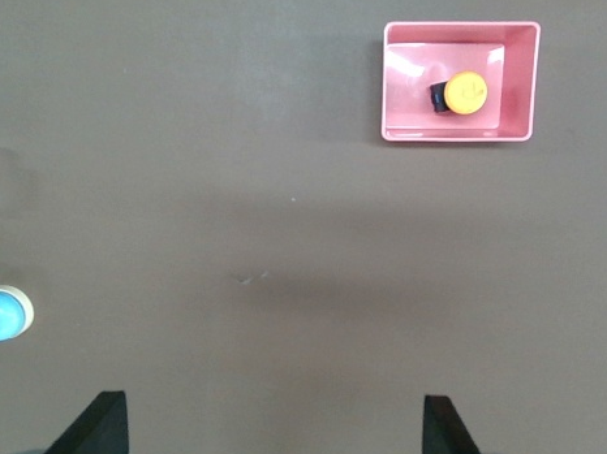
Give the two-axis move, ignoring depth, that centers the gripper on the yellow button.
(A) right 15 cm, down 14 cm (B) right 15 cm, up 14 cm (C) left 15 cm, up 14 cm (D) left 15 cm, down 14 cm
B
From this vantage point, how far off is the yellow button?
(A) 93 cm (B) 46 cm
B
